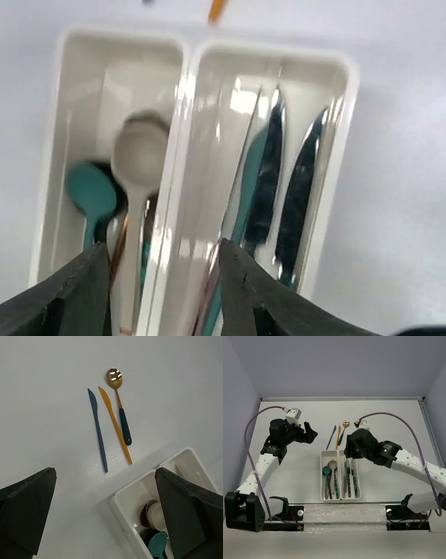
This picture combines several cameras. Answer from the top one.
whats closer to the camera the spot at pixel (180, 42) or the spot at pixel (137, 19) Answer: The spot at pixel (180, 42)
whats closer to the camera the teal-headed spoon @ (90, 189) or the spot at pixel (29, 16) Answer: The teal-headed spoon @ (90, 189)
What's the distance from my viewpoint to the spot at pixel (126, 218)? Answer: About 31.7 centimetres
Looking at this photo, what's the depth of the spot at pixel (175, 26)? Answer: About 33.1 centimetres
